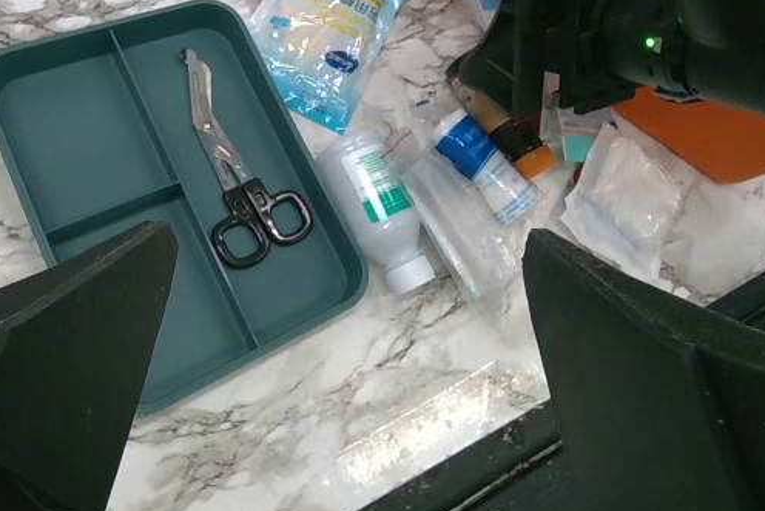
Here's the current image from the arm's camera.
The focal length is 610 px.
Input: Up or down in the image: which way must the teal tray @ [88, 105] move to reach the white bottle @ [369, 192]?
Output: Down.
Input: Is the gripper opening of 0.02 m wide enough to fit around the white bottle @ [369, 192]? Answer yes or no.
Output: No.
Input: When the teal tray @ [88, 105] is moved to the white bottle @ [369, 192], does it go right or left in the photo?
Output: Right.
